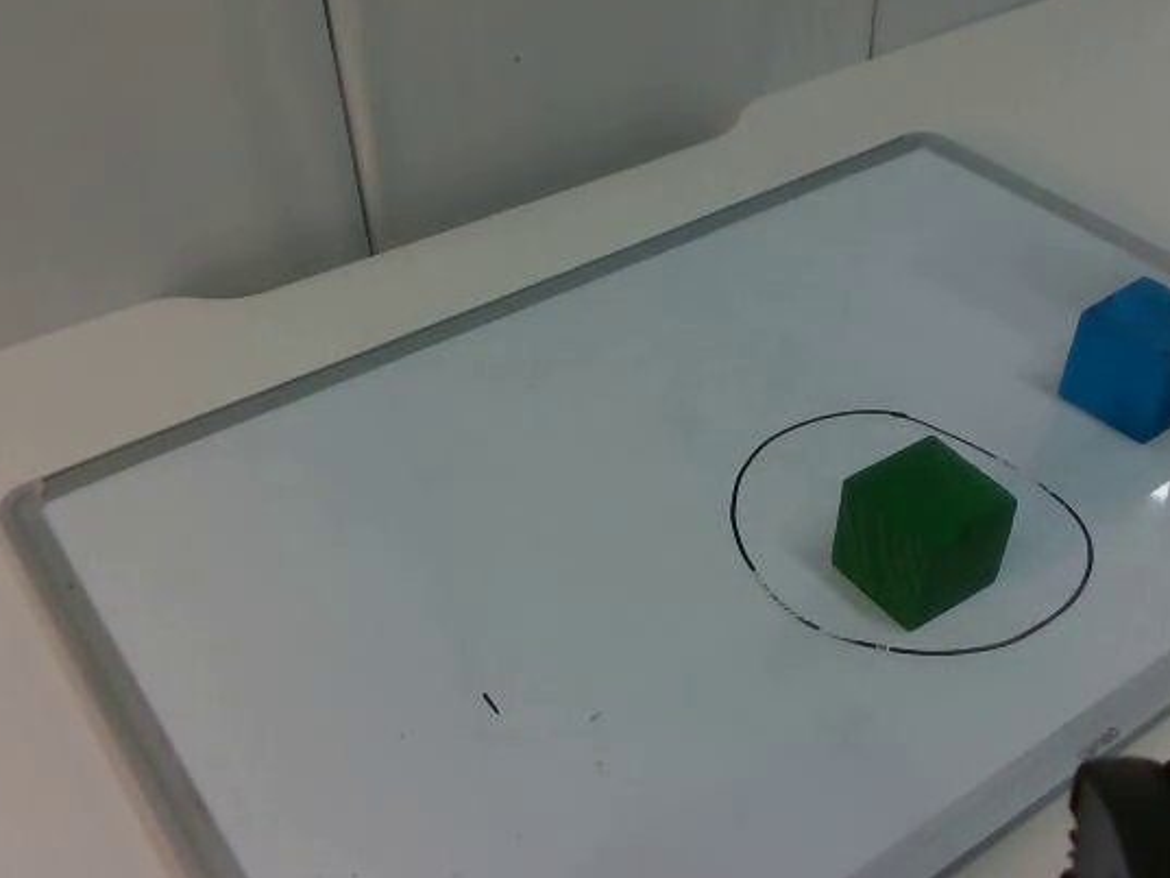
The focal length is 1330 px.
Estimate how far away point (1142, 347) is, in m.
0.59
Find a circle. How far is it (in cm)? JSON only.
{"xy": [785, 497], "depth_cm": 58.9}
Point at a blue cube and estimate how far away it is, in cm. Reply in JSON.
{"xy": [1147, 345], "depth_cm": 58.5}
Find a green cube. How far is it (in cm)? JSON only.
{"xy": [924, 523], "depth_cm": 50.2}
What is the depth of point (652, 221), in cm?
78.6
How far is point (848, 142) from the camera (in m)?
0.85
